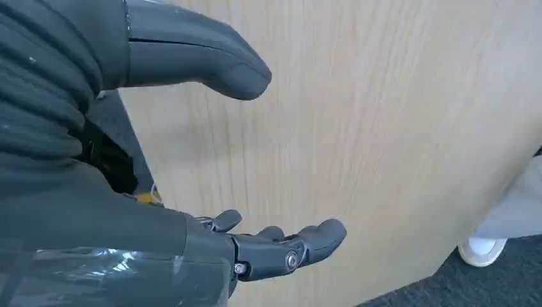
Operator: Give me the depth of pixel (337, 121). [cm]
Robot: Roughly 28.4 cm
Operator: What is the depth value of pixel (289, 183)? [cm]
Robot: Roughly 31.7 cm
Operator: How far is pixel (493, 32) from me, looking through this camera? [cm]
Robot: Roughly 28.1 cm
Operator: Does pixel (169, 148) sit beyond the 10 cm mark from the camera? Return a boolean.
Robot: True
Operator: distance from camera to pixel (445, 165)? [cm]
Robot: Roughly 41.3 cm
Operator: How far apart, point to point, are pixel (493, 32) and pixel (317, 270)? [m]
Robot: Roughly 0.415 m
